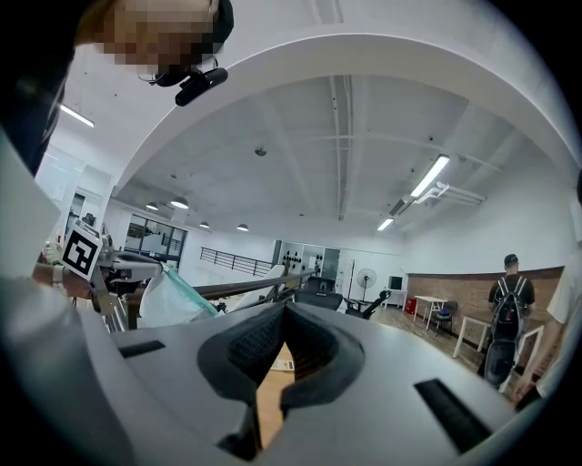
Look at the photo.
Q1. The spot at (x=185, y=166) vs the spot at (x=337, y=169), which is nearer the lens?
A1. spot at (x=337, y=169)

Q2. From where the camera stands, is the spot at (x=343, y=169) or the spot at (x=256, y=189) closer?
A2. spot at (x=343, y=169)

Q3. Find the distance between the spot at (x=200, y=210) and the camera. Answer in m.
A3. 5.92

